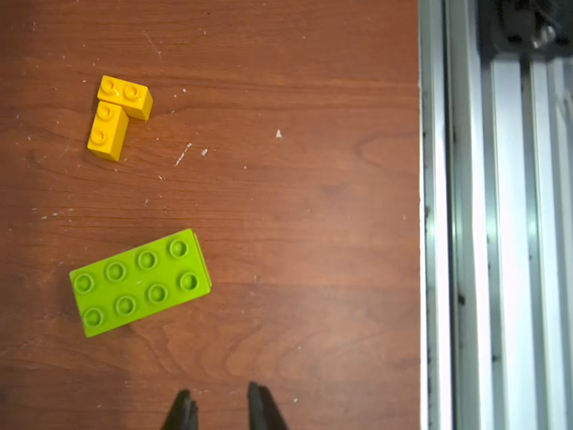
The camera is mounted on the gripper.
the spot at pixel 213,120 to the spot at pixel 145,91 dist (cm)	5.1
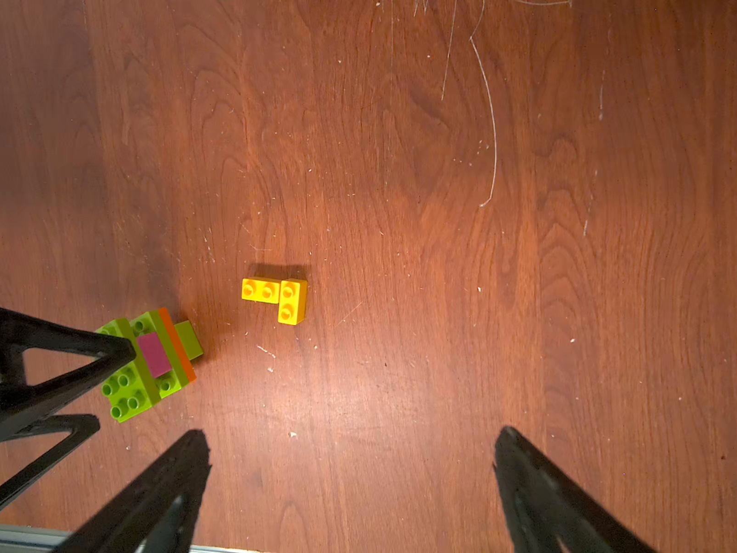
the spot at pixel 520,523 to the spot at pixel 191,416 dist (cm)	28.6
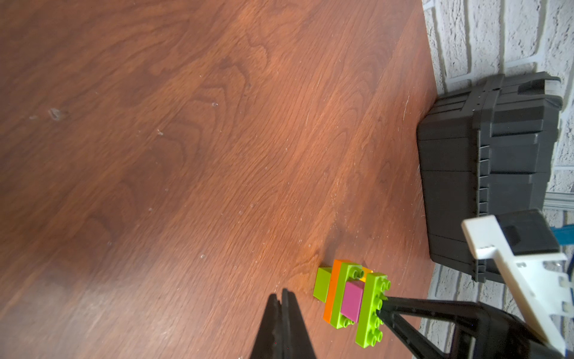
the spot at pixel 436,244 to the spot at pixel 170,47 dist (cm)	66.7
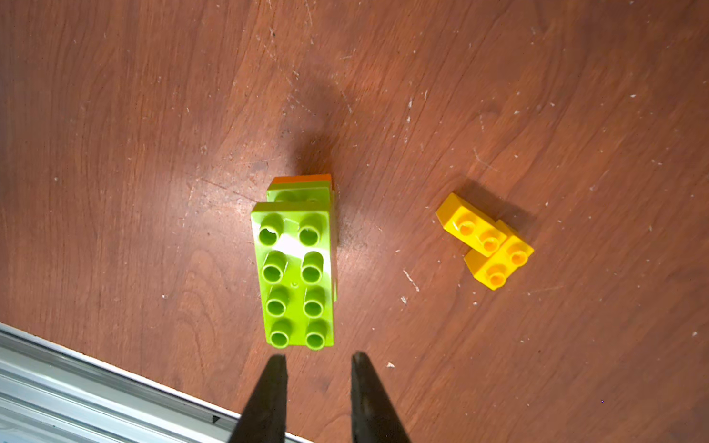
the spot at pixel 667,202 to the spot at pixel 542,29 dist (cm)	12.3
